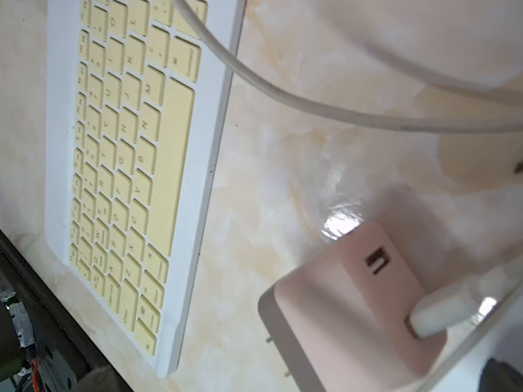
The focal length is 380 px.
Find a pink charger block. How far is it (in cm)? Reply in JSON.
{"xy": [336, 308], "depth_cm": 11.0}
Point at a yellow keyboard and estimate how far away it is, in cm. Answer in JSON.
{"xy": [138, 86], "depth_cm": 18.8}
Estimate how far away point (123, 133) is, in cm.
20.3
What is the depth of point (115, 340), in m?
0.256
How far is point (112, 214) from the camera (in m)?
0.223
